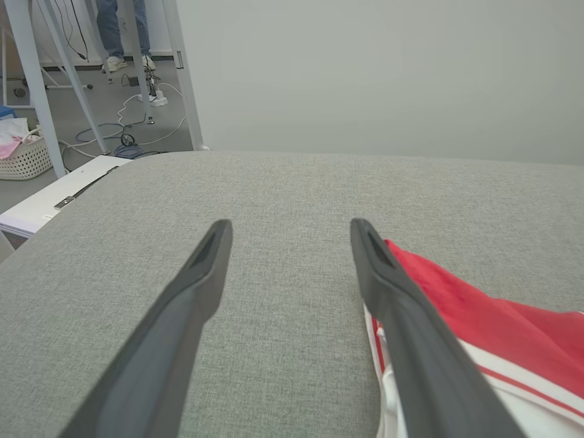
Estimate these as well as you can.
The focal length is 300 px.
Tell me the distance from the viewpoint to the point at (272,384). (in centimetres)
About 18.7 cm
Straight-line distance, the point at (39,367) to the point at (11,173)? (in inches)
About 51.4 in
